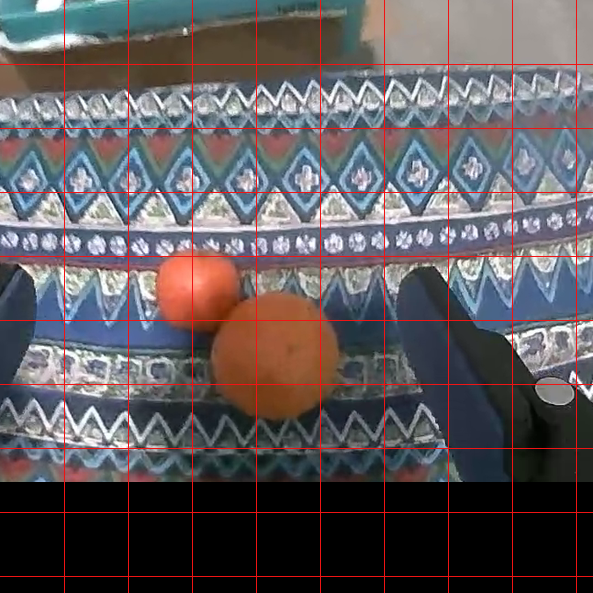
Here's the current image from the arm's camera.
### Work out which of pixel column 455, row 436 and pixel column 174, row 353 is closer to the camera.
pixel column 455, row 436

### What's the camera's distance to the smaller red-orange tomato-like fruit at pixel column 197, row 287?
0.288 m

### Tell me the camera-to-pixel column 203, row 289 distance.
0.289 m

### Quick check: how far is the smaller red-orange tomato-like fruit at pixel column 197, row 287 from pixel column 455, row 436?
0.209 m

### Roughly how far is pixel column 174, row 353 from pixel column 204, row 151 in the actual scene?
0.126 m

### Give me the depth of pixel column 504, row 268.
0.332 m

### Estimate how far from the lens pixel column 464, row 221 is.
0.344 m

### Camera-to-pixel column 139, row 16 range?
0.454 m

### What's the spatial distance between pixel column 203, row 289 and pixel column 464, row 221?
0.166 m

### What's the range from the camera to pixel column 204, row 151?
0.346 m

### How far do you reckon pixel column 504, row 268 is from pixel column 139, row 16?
0.362 m

